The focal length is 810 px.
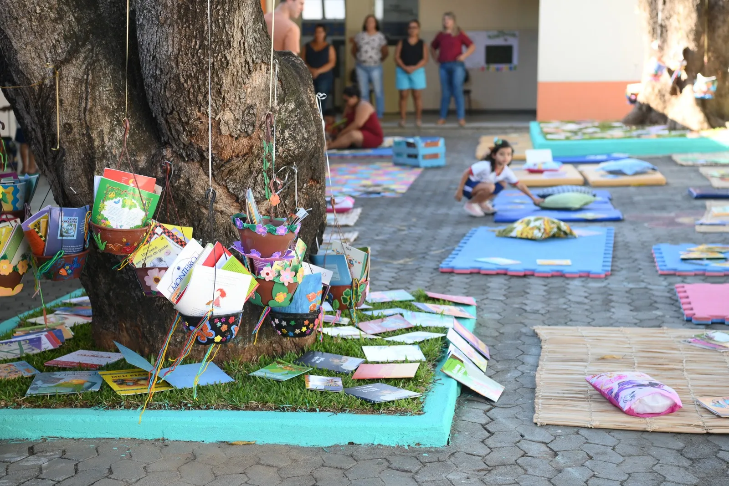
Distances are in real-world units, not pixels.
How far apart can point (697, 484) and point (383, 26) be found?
676 inches

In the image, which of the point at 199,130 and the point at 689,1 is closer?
the point at 199,130

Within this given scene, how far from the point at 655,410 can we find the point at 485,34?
16372 mm

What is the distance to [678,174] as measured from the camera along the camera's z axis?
10828 mm

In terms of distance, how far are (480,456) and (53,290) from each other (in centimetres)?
414

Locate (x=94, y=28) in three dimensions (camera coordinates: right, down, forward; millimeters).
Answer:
(-1351, -1074, 4070)

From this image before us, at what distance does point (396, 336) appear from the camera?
15.5ft

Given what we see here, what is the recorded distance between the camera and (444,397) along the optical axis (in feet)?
12.7

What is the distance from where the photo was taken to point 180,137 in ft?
12.8

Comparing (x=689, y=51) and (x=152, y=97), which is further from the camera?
(x=689, y=51)

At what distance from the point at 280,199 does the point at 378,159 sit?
934 cm

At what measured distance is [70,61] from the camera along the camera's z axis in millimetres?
3980

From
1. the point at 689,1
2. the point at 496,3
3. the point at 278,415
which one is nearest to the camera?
the point at 278,415

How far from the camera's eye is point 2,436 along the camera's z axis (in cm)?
380

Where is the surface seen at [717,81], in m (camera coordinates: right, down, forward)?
(5.64, -2.58, 12.98)

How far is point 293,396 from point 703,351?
2.36m

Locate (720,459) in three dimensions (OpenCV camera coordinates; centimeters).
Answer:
(152, 92, 346)

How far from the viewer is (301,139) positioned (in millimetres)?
4199

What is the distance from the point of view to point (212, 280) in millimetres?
3301

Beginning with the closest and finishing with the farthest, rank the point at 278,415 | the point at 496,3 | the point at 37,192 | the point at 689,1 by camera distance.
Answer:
the point at 278,415, the point at 37,192, the point at 689,1, the point at 496,3

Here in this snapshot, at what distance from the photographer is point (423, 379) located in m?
4.04

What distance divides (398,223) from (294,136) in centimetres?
455

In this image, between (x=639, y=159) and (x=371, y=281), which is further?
(x=639, y=159)
